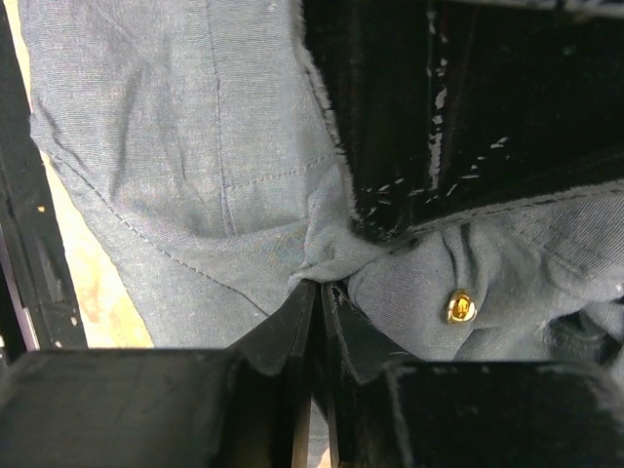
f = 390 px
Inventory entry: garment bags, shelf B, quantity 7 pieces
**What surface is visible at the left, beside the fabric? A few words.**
a pale, wood-coloured surface

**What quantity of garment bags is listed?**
The listed quantity is 7 pieces.

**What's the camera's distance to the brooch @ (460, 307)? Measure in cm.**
12.4

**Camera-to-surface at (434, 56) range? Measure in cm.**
7.0

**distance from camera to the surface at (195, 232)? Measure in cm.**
13.9

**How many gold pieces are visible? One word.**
One

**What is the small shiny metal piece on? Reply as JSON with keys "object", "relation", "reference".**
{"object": "small shiny metal piece", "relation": "on", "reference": "grey fabric"}

